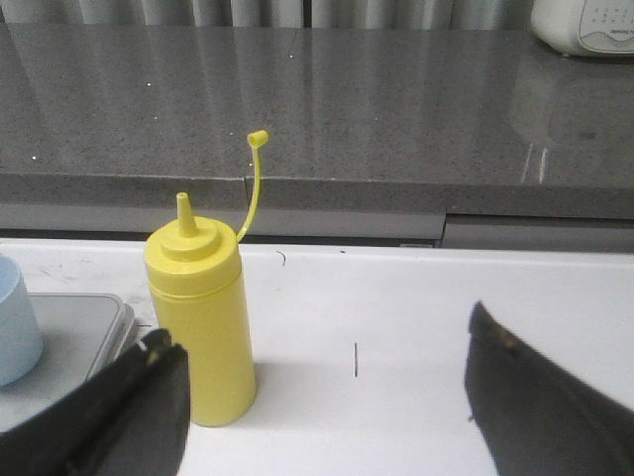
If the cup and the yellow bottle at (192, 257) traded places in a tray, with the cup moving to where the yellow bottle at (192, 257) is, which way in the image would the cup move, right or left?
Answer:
Right.
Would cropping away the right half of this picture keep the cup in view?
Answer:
Yes.
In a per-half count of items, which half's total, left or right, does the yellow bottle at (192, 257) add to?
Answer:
Left.
